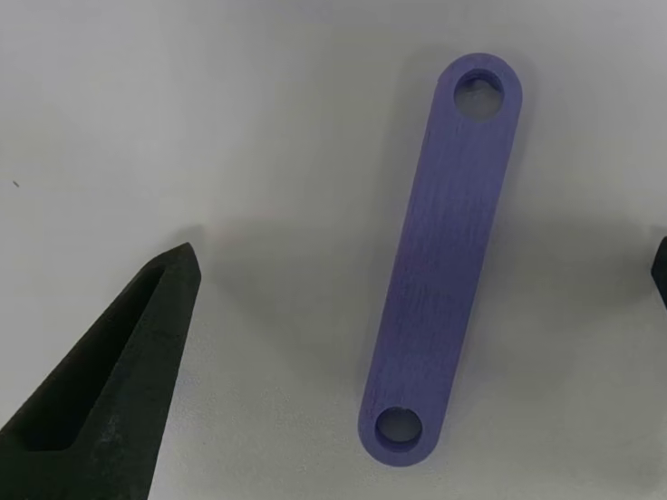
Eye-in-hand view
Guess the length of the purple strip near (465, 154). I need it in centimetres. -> Approximately 9 centimetres
